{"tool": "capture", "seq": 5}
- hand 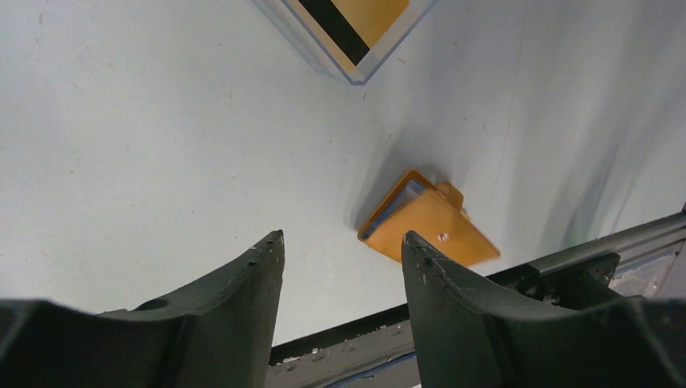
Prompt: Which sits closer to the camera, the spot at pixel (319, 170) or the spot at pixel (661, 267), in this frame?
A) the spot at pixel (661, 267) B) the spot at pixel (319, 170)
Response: B) the spot at pixel (319, 170)

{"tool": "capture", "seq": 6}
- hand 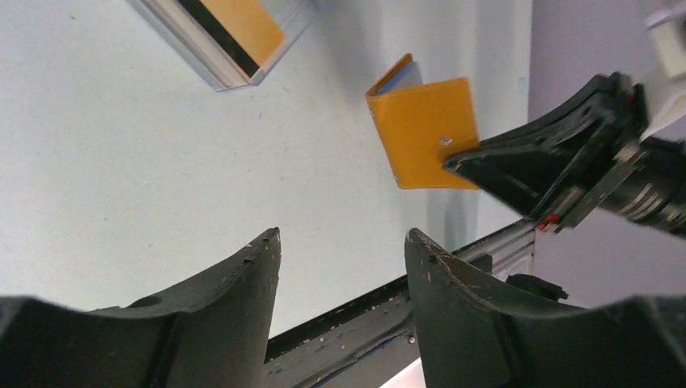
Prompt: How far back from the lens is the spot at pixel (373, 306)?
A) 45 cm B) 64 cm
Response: A) 45 cm

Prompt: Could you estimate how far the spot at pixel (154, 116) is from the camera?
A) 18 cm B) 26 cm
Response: B) 26 cm

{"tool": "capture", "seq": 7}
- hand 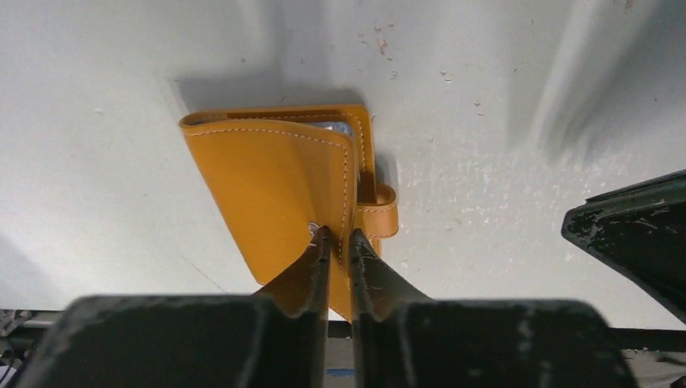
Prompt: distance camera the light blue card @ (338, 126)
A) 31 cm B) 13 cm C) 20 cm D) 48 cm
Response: B) 13 cm

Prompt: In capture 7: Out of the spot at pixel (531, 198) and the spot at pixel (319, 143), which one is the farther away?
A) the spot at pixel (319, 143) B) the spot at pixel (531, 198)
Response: B) the spot at pixel (531, 198)

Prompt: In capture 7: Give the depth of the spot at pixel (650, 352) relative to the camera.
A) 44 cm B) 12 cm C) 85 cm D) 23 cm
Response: D) 23 cm

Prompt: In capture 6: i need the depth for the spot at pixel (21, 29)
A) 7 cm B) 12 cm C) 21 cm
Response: C) 21 cm

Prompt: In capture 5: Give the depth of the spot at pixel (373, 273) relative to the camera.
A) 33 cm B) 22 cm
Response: A) 33 cm

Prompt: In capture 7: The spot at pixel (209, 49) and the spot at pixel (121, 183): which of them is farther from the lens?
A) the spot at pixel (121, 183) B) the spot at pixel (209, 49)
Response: A) the spot at pixel (121, 183)

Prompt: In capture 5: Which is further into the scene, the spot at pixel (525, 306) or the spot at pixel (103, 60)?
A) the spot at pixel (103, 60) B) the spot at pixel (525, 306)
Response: A) the spot at pixel (103, 60)

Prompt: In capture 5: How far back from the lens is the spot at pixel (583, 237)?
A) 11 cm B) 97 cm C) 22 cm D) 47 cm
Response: D) 47 cm

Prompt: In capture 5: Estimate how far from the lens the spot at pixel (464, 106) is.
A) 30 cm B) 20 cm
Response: A) 30 cm

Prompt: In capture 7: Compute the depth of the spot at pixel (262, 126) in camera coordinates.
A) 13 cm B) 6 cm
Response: A) 13 cm

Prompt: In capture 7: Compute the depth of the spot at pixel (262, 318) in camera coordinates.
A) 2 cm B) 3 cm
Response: B) 3 cm

